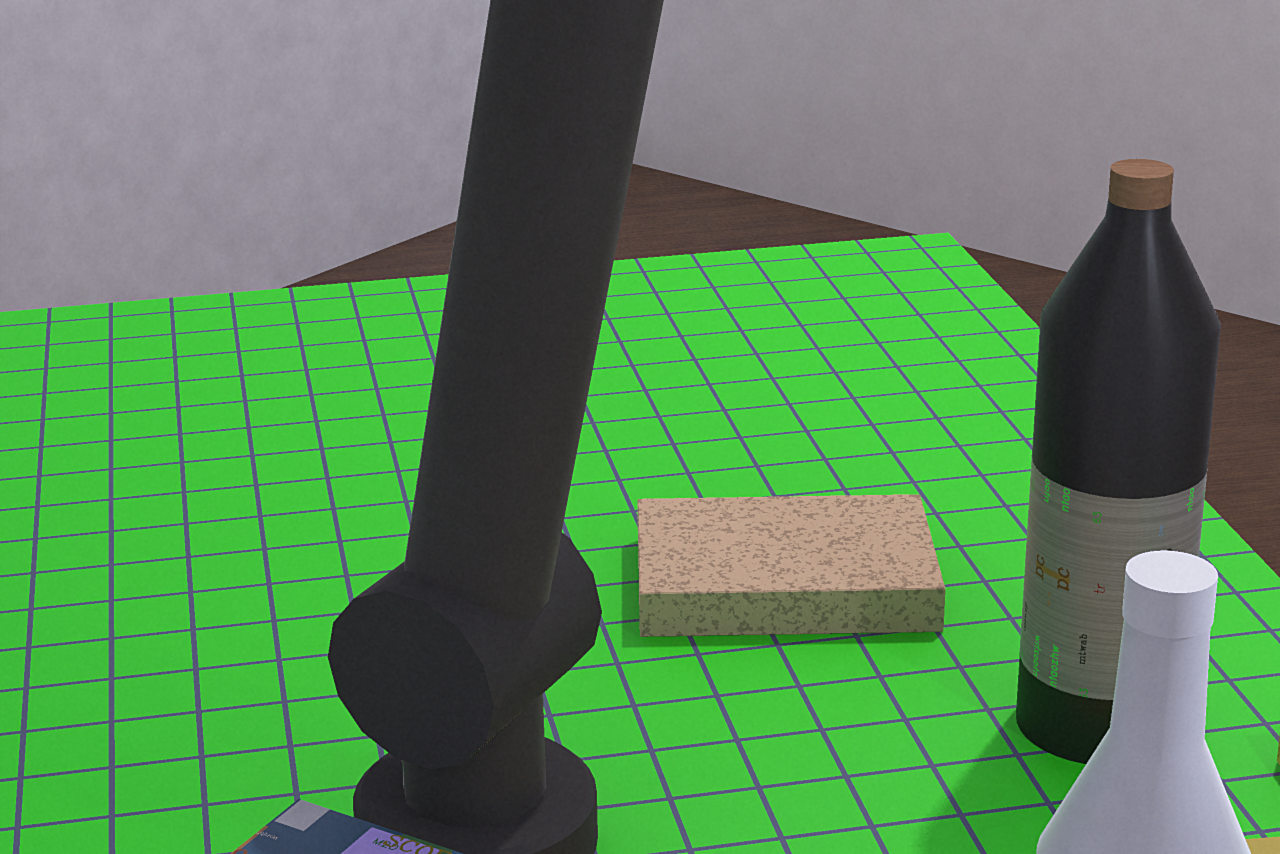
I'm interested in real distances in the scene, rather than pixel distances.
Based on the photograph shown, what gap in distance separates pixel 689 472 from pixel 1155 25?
8.379 feet

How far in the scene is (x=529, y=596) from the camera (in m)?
1.080

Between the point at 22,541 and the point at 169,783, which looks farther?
the point at 22,541

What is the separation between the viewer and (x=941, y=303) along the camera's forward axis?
1.826m

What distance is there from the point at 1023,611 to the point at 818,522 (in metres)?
0.210

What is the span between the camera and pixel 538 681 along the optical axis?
110.0 centimetres

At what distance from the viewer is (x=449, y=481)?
1.044 meters

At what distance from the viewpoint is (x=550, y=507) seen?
3.468 ft

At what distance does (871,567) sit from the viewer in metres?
1.371

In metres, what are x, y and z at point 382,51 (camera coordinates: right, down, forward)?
(-0.454, -0.662, 4.168)

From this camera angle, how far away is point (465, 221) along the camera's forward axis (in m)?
0.994

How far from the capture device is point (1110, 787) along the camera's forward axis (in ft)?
2.647

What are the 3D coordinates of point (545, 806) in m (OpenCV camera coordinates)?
(-0.046, 0.183, 1.139)

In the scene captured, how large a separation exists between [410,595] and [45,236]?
2792 mm

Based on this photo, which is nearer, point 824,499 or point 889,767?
point 889,767

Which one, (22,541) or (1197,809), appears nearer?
(1197,809)

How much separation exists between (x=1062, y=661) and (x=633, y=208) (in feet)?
10.895
